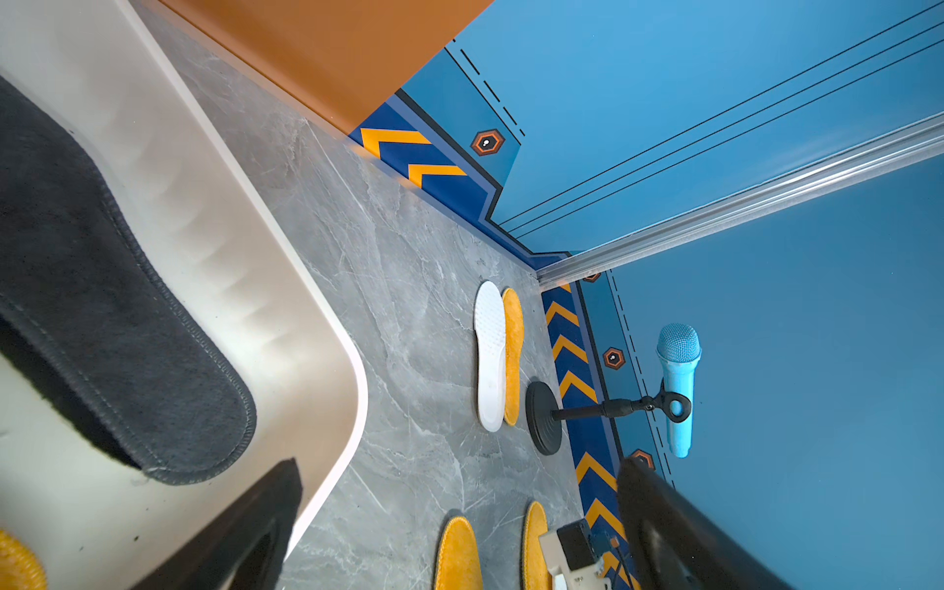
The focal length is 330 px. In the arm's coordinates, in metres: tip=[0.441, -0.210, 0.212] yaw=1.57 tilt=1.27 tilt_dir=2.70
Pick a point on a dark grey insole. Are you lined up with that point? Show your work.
Dark grey insole: pixel (103, 339)
Going straight down, the gripper lands at: (195, 497)
Gap right in the picture ≈ -0.071 m
Gap up in the picture ≈ 0.061 m
Picture right, in the arm's axes = (cos(yaw), sin(yaw)) = (cos(1.57), sin(1.57)) = (0.001, 1.000)
Picture up, in the arm's axes = (-sin(yaw), cos(yaw)) = (-1.000, 0.001)
Move = gap right × picture right + gap up × picture up = -0.071 × (0.001, 1.000) + 0.061 × (-1.000, 0.001) = (-0.061, -0.071) m
Target = tip + move = (0.441, -0.210) + (-0.061, -0.071) = (0.380, -0.281) m
Distance to move = √((-0.061)² + (-0.071)²) = 0.094 m
Lined up (within 0.02 m)? 0.094 ≥ 0.02, so no
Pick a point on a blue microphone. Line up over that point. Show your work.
Blue microphone: pixel (680, 347)
Going straight down, the gripper lands at: (195, 497)
Gap right in the picture ≈ 0.379 m
Gap up in the picture ≈ 0.154 m
Picture right, in the arm's axes = (cos(yaw), sin(yaw)) = (cos(1.57), sin(1.57)) = (0.001, 1.000)
Picture up, in the arm's axes = (-sin(yaw), cos(yaw)) = (-1.000, 0.001)
Move = gap right × picture right + gap up × picture up = 0.379 × (0.001, 1.000) + 0.154 × (-1.000, 0.001) = (-0.154, 0.379) m
Target = tip + move = (0.441, -0.210) + (-0.154, 0.379) = (0.287, 0.169) m
Distance to move = √((-0.154)² + 0.379²) = 0.409 m
Lined up to begin with (within 0.02 m)? 0.409 ≥ 0.02, so no
